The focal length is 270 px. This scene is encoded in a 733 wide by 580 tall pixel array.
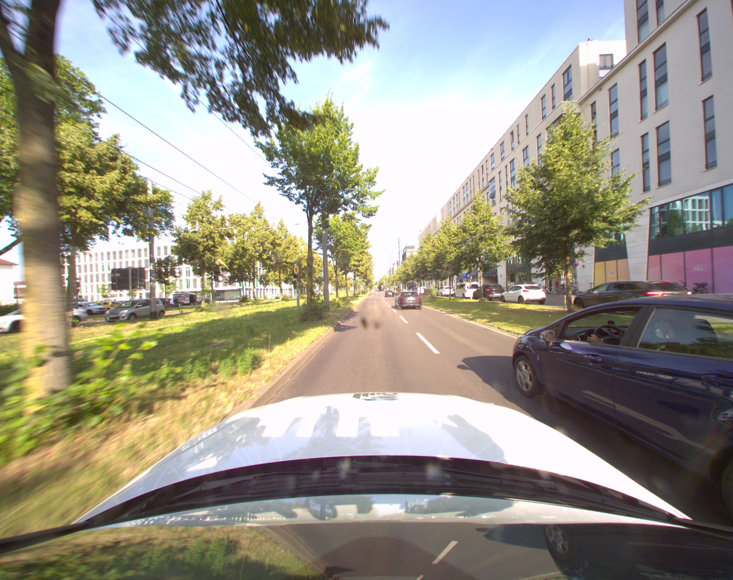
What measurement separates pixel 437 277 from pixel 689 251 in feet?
63.8

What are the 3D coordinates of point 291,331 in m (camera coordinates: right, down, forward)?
(-2.75, 1.48, 9.47)

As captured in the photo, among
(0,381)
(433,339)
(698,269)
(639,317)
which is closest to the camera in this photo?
(639,317)

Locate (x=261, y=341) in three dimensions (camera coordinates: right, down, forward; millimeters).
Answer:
(-3128, 1490, 7759)

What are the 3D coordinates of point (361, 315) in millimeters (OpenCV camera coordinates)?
(-640, 1657, 17010)

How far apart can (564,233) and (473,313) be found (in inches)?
232

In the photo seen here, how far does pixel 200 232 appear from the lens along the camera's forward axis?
68.2 ft

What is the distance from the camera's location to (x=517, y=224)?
44.4 feet

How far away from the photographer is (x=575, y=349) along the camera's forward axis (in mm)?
2837

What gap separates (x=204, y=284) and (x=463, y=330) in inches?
837

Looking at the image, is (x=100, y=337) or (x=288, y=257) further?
(x=288, y=257)

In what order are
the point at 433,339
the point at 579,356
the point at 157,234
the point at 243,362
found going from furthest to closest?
the point at 157,234
the point at 433,339
the point at 243,362
the point at 579,356

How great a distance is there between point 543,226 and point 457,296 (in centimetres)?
2369

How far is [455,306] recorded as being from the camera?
71.9 ft

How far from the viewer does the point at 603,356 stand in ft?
8.49

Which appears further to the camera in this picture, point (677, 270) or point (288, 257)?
point (288, 257)

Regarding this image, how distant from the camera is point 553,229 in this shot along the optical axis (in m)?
12.0

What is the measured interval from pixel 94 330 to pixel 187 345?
904cm

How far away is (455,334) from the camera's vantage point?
9.29m

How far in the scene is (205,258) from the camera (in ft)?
69.3

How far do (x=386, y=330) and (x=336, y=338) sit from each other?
231 cm

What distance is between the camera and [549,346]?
133 inches
